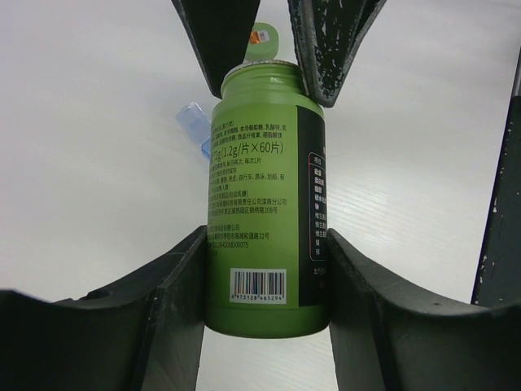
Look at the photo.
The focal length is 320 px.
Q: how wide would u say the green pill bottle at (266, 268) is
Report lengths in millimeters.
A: 45 mm
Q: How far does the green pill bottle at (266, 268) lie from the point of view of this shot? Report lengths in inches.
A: 4.1 in
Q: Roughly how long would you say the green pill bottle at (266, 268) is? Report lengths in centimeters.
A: 9.9 cm
